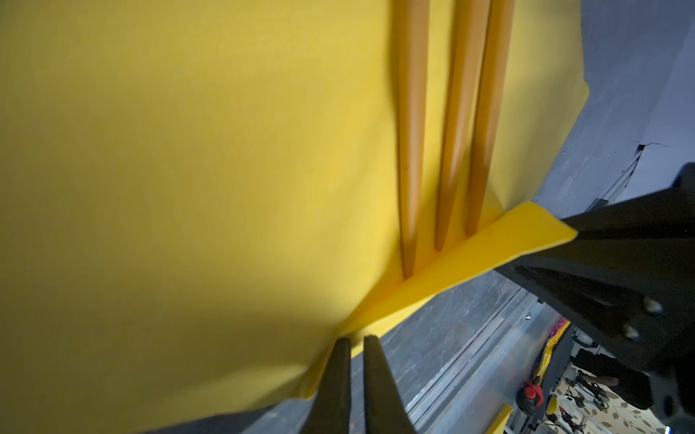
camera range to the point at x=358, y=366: 111 millimeters
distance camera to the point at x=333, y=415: 60 millimeters
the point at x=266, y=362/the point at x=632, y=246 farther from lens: The point at x=632, y=246
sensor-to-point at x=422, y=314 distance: 133 millimeters
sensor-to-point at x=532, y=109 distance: 120 millimeters
